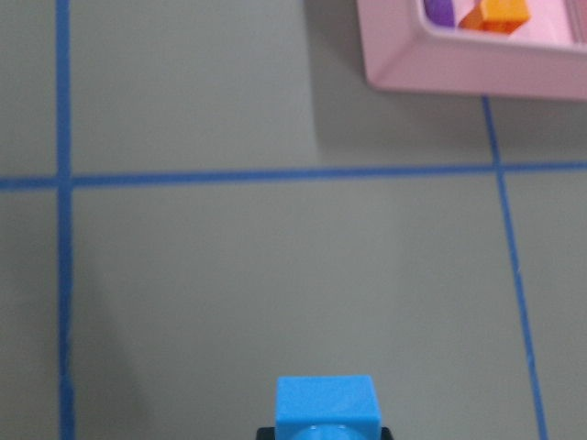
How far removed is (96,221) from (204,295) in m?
0.098

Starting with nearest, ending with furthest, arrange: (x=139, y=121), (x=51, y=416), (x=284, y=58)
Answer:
(x=51, y=416) < (x=139, y=121) < (x=284, y=58)

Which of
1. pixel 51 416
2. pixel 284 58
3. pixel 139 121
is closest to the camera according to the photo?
pixel 51 416

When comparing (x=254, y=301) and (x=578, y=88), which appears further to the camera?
(x=578, y=88)

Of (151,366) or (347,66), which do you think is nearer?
(151,366)

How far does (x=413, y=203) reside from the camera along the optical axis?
0.401 m

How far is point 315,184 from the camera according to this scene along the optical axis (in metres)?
0.375

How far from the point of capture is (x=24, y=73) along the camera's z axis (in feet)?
1.047

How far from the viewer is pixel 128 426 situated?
0.300 meters

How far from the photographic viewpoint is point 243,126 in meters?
0.364

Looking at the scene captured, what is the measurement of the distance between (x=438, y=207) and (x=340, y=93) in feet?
0.468

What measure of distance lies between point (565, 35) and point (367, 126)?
0.294 meters

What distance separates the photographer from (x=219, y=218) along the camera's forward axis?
345 millimetres

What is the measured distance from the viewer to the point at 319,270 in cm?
36.3

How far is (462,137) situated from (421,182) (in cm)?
7.2

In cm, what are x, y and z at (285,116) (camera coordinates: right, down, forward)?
(-0.7, -9.3, 37.6)

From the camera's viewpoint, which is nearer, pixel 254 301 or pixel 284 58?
pixel 254 301

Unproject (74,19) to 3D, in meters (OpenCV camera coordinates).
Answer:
(-0.174, -0.161, 0.337)

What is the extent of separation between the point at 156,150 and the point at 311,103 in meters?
0.142

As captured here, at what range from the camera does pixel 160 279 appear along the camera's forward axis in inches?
12.74

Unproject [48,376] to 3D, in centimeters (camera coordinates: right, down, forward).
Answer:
(-16.8, 10.5, 29.1)

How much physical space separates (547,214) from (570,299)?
0.090 meters

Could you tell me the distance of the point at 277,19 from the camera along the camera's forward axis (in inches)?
15.32
